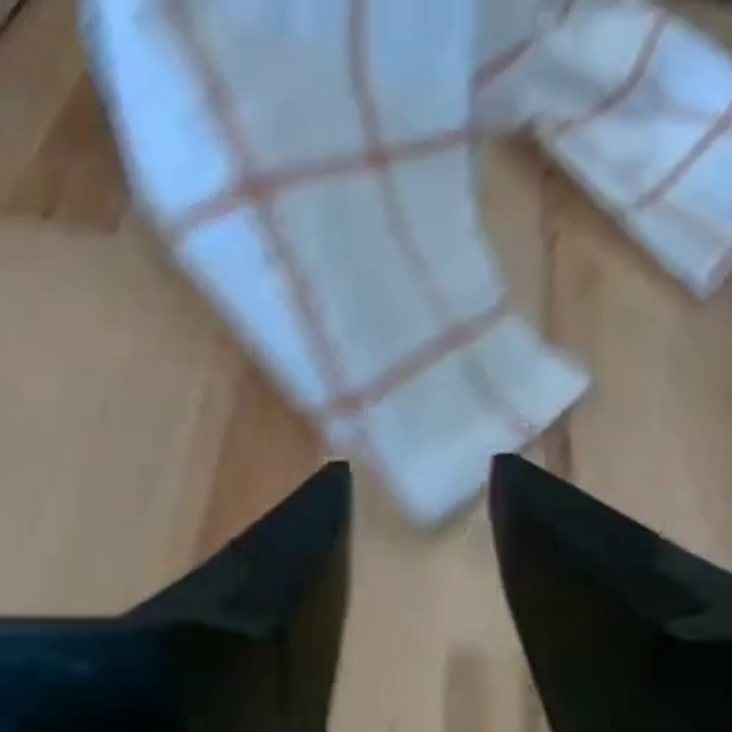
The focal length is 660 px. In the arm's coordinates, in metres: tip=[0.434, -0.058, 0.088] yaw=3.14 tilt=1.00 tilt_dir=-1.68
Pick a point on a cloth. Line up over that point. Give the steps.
Cloth: at (306, 108)
Where the gripper would land: (351, 639)
Gap right in the picture ≈ -0.027 m
Gap up in the picture ≈ 0.126 m
Picture right, in the arm's axes = (cos(yaw), sin(yaw)) = (cos(3.14), sin(3.14)) = (-1.000, 0.002)
Picture up, in the arm's axes = (-sin(yaw), cos(yaw)) = (-0.002, -1.000)
Move = gap right * picture right + gap up * picture up = -0.027 * (-1.000, 0.002) + 0.126 * (-0.002, -1.000) = (0.027, -0.126) m
Goal = tip + move = (0.434, -0.058) + (0.027, -0.126) = (0.461, -0.184) m
Length of the move = sqrt(0.027^2 + (-0.126)^2) = 0.129 m
Already lined up (within 0.02 m)? 0.129 >= 0.02, so no
